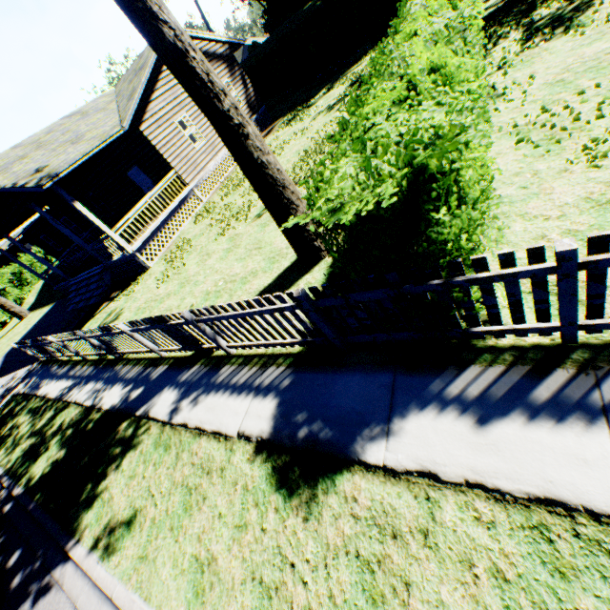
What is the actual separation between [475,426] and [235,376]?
12.2 feet

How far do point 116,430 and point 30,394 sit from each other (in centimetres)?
767

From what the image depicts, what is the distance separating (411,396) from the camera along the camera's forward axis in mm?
3398

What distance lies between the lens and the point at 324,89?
18953 millimetres

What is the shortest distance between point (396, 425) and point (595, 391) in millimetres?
1731

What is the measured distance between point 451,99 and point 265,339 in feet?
12.9

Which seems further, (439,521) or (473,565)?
(439,521)

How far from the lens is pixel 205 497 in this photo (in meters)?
4.02

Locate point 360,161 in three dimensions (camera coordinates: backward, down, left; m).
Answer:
(-2.27, -1.07, -0.41)

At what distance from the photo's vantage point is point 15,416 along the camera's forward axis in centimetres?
1025

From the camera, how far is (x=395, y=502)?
2.83 m

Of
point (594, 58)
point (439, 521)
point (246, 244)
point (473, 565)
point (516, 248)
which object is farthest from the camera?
point (246, 244)

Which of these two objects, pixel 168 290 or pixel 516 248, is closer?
pixel 516 248

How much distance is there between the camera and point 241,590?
10.0ft

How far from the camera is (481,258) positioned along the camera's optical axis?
260cm

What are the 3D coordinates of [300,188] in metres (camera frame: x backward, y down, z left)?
(-9.88, -3.78, 0.14)

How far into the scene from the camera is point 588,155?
14.3 ft

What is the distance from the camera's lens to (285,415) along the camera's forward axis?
13.7 feet

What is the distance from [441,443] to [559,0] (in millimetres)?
12472

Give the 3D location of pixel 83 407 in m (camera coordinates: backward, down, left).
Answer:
(-7.82, 2.63, 5.68)

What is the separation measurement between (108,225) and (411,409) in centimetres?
2360

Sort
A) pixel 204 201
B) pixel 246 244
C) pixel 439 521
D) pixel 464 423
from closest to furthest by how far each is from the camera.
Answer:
pixel 439 521, pixel 464 423, pixel 246 244, pixel 204 201

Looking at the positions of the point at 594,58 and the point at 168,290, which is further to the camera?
the point at 168,290
